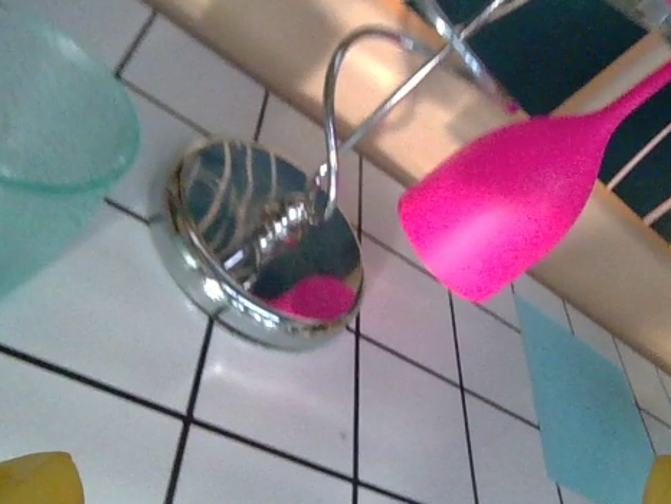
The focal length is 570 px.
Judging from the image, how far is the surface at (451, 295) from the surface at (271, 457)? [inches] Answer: Straight line: 9.8 in.
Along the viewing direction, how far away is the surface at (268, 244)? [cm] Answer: I'd estimate 33.4 cm.
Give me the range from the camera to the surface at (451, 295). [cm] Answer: Maybe 47.9 cm.
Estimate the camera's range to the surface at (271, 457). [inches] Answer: It's roughly 10.9 in from the lens.
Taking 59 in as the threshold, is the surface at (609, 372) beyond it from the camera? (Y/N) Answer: N
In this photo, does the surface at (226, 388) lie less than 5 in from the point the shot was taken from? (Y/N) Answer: N
